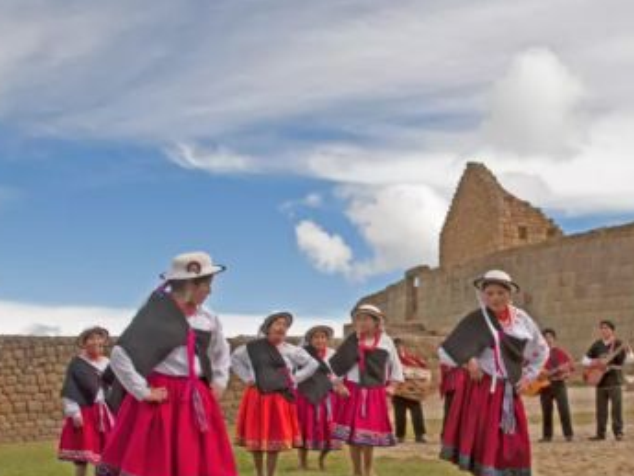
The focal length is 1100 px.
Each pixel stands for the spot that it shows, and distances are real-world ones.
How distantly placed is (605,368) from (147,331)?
983 cm

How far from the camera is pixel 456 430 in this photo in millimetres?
8602

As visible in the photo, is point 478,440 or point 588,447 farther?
point 588,447

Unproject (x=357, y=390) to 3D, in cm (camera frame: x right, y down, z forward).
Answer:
(42, 158, 1130)

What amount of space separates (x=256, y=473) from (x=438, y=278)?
26447 millimetres

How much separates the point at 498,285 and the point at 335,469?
426 centimetres

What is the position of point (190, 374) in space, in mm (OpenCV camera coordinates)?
(-792, 855, 6939)

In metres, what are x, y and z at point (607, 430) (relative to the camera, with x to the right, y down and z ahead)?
(4.51, 3.00, 16.62)

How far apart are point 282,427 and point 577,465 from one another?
3.34 meters

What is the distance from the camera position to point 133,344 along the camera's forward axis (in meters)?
6.89

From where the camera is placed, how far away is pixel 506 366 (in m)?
8.48

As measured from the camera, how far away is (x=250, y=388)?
11.4 metres

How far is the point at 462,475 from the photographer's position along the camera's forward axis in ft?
35.5

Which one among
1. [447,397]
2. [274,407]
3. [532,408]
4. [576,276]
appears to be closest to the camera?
[274,407]

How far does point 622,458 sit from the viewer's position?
12.2 m

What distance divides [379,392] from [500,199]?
26.8 metres

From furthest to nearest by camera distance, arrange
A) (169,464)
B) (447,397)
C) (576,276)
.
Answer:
(576,276) → (447,397) → (169,464)

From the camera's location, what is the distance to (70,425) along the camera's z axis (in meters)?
11.0

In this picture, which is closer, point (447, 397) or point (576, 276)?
point (447, 397)

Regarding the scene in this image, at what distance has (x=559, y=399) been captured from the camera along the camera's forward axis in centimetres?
1562

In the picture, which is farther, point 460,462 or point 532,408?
point 532,408

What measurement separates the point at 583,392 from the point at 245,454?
42.4 feet

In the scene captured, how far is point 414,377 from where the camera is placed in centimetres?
1663
